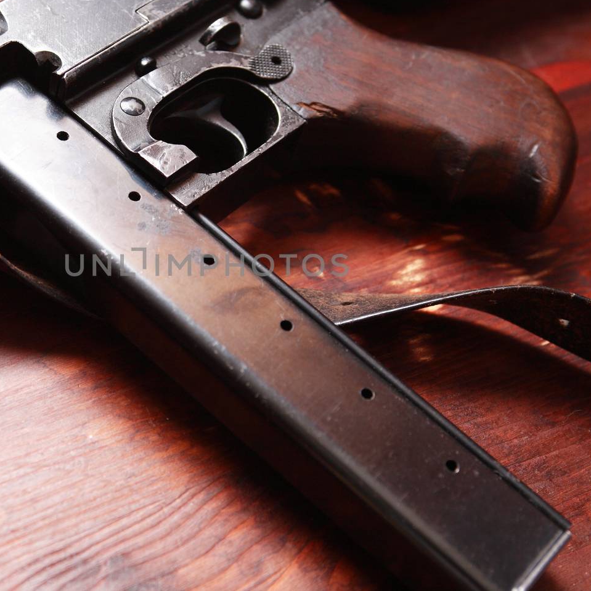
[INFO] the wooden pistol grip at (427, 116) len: 0.11 meters
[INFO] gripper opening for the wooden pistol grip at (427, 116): 0.04 meters
